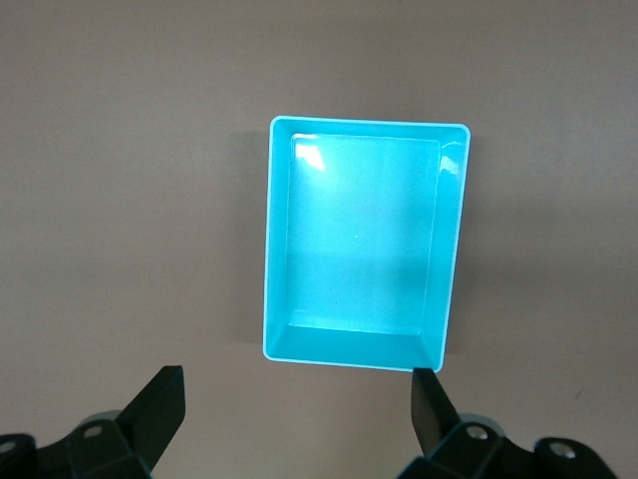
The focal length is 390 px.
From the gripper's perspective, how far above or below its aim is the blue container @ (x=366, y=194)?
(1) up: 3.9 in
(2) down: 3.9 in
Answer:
(1)
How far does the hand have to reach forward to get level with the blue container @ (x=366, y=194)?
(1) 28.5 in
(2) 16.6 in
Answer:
(2)
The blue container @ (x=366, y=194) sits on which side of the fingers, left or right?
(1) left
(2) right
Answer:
(2)
